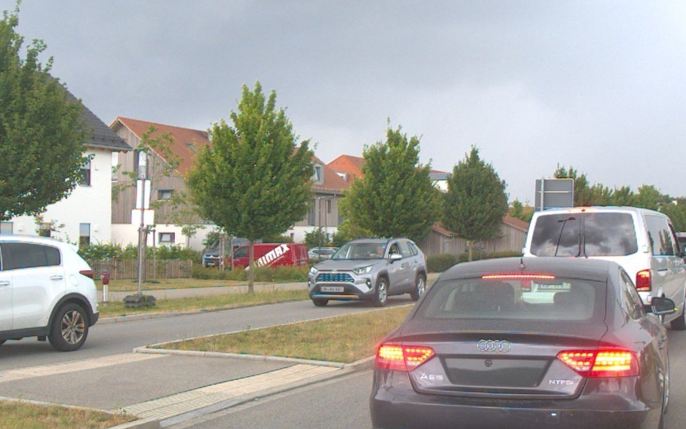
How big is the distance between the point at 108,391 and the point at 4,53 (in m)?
15.0

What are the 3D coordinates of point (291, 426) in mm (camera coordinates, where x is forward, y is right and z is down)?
(8246, -445, 1753)

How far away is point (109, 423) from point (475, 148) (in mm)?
48953

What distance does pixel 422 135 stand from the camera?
44624 millimetres

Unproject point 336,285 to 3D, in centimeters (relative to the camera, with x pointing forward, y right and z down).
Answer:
(2352, -17, 167)

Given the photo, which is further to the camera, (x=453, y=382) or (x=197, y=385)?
(x=197, y=385)

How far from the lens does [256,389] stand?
1024cm

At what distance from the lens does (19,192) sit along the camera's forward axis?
71.6 ft

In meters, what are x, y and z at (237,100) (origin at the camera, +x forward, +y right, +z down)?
(33.96, -3.74, -3.84)

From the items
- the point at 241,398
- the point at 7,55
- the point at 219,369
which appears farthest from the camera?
the point at 7,55

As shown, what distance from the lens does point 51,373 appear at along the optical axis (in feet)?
37.2

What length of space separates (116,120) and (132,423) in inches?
2453

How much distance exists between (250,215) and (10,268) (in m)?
19.3

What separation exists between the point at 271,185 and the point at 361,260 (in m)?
8.60

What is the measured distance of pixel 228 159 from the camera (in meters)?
32.9

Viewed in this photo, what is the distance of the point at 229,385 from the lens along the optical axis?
10.4 m

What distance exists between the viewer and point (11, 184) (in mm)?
21647

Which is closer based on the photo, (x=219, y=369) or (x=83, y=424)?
(x=83, y=424)

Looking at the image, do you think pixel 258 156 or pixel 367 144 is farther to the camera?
pixel 367 144

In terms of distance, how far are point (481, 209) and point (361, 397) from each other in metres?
44.8

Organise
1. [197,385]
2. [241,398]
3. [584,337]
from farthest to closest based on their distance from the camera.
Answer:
1. [197,385]
2. [241,398]
3. [584,337]

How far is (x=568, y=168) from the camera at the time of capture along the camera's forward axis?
76.4 meters

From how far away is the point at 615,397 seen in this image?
5.36 m
